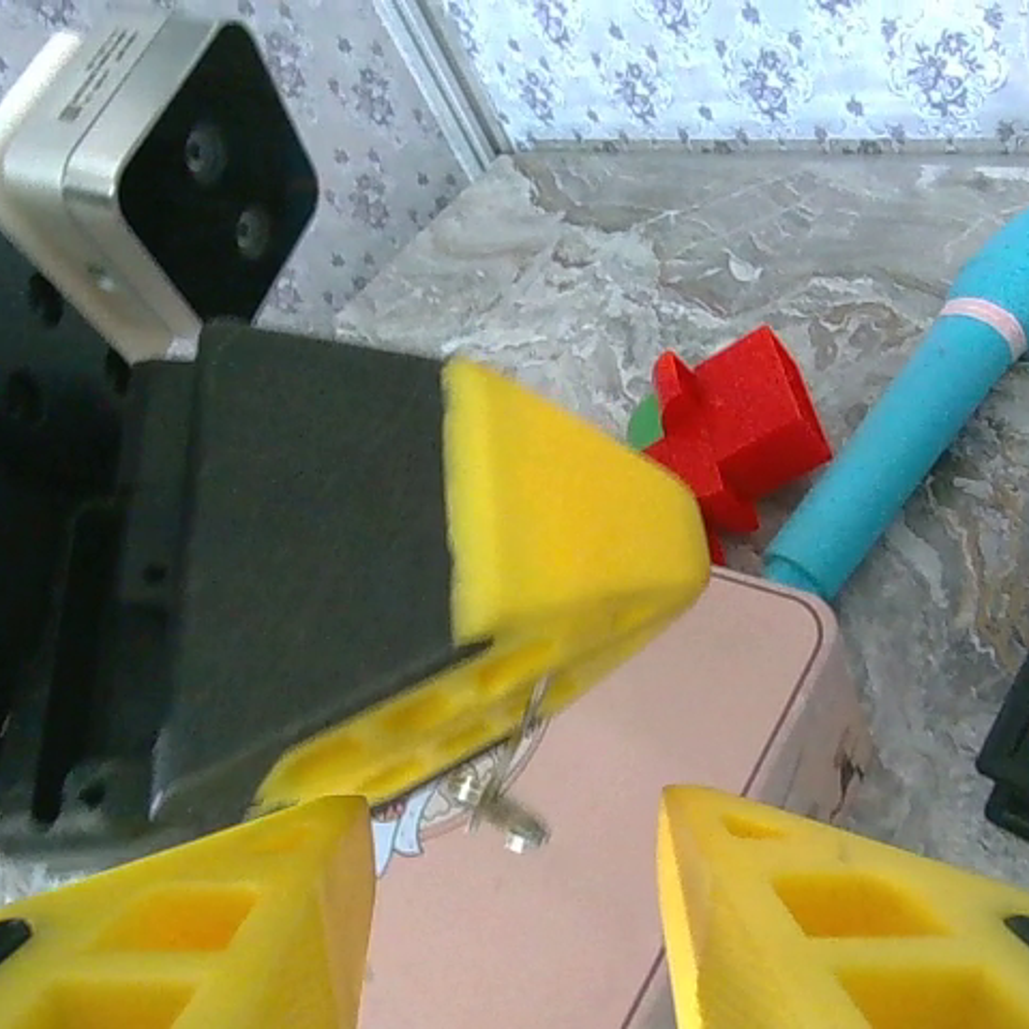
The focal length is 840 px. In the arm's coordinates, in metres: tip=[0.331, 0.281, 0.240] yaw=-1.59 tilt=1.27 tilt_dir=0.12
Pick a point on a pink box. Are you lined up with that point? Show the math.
Pink box: pixel (491, 937)
Going straight down, the gripper lands: below the image
Error right in the image ≈ -0.071 m
Error up in the image ≈ 0.041 m
Image right, in the arm's axes = (cos(yaw), sin(yaw)) = (cos(-1.59), sin(-1.59)) = (-0.019, -1.000)
Image up, in the arm's axes = (-sin(yaw), cos(yaw)) = (1.000, -0.019)
Move = error right · image right + error up · image up = -0.071 · (-0.019, -1.000) + 0.041 · (1.000, -0.019) = (0.042, 0.070) m
Goal = tip + move = (0.331, 0.281) + (0.042, 0.070) = (0.373, 0.351) m
Distance to move = √(0.042² + 0.070²) = 0.082 m
Lined up (within 0.02 m)? 0.082 ≥ 0.02, so no
